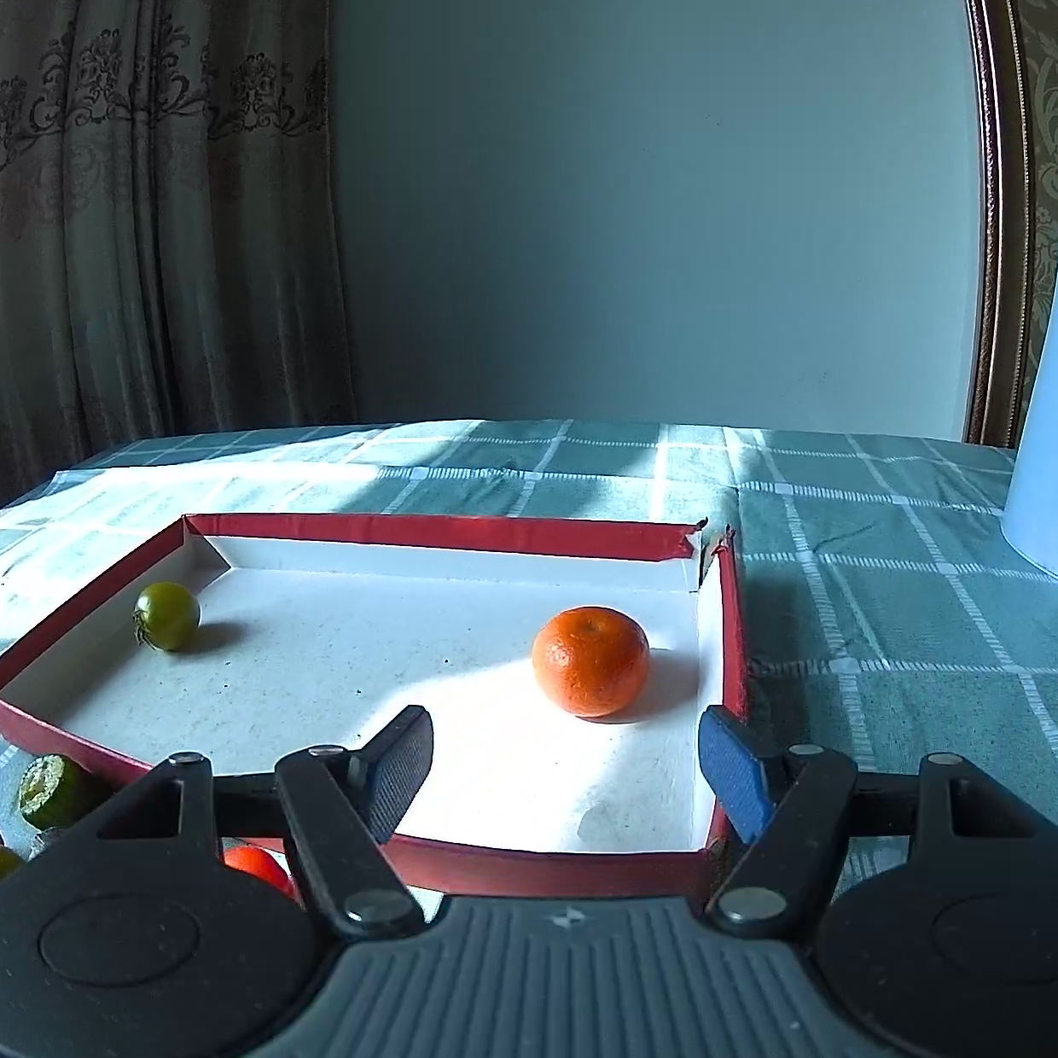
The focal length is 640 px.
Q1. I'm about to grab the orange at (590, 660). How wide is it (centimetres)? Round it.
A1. 4 cm.

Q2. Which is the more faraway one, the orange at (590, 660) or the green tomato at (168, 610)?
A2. The green tomato.

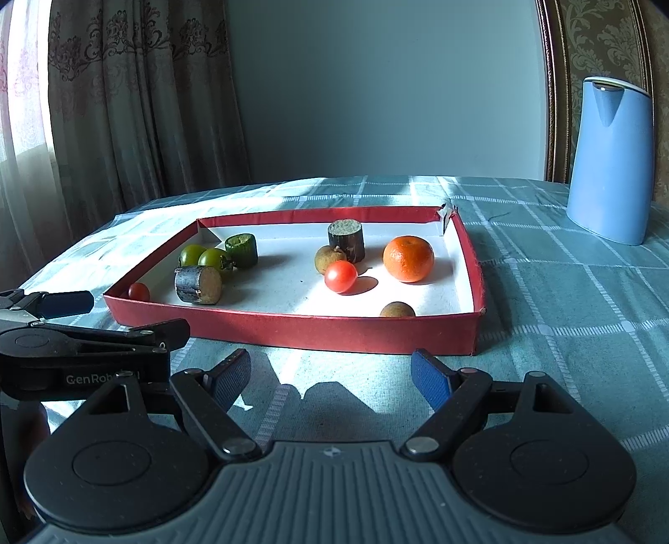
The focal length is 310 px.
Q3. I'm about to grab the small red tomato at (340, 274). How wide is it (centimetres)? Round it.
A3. 3 cm.

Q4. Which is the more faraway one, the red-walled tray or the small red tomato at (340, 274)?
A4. The small red tomato.

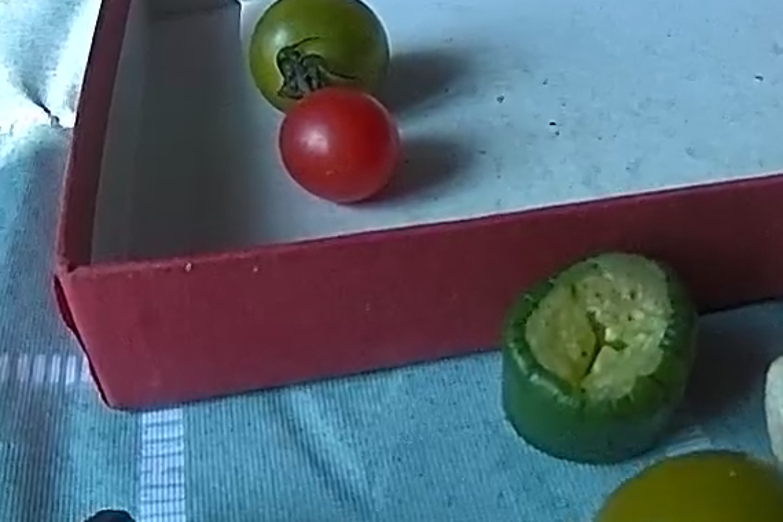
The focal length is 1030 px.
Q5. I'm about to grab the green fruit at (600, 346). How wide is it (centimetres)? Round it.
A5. 3 cm.

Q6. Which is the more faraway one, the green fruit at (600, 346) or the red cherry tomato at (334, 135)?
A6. The red cherry tomato.

